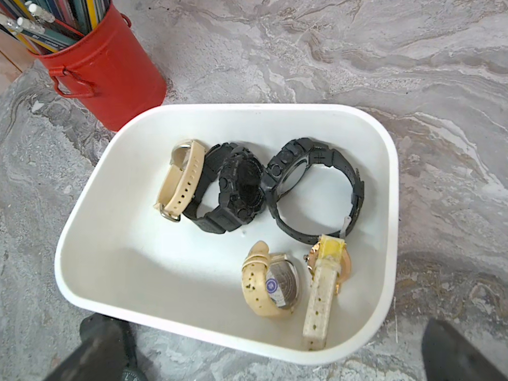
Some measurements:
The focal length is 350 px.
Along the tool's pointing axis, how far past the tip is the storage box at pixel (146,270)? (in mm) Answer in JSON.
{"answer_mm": 162}
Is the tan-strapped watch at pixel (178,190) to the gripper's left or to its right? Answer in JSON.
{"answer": "left"}
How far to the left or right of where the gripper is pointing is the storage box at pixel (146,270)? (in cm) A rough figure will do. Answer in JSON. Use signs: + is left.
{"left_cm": 11}
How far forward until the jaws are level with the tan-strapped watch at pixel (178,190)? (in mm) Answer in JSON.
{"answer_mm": 184}
